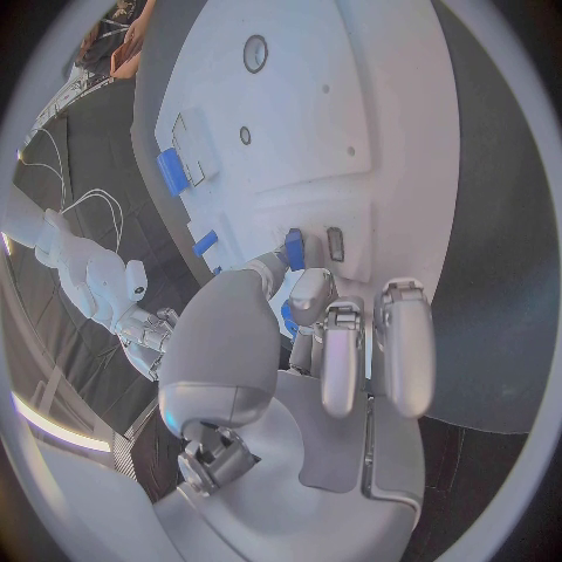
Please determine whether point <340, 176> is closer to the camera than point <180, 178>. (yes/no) Yes
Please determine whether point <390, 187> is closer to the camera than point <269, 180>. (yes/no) Yes
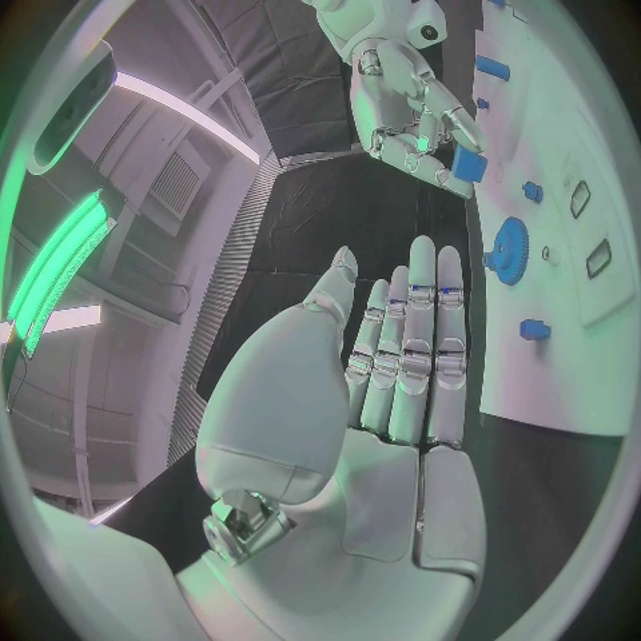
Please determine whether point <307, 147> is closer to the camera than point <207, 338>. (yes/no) Yes
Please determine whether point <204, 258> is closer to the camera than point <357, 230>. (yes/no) No
